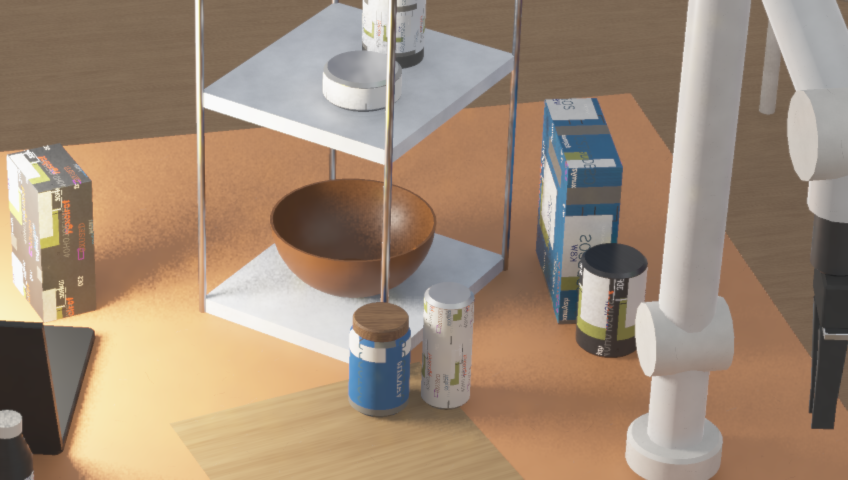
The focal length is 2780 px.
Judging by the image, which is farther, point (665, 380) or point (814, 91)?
point (665, 380)

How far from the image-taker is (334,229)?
322.8cm

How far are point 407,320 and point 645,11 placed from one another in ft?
7.982

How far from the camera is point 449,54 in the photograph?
3.100m

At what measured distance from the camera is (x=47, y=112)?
4.848m

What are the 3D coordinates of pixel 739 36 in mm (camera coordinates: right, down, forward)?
(299, -193, 2630)

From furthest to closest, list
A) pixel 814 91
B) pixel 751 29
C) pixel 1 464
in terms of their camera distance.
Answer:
1. pixel 751 29
2. pixel 1 464
3. pixel 814 91

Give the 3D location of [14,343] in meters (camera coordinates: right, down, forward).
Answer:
(-0.405, 0.102, 2.744)

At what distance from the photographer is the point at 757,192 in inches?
184.24

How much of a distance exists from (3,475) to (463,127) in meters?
1.036

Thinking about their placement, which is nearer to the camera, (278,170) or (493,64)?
(493,64)

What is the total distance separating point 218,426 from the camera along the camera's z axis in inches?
116.10

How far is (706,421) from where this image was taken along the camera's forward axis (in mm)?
2923

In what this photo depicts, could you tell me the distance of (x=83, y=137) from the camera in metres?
4.774

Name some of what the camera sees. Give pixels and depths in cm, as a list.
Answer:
- can (610, 299): 304.5 cm
- box (52, 232): 306.2 cm

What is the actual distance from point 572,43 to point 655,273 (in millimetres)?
1938

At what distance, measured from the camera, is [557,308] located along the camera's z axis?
123.80 inches

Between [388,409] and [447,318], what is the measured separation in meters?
0.122
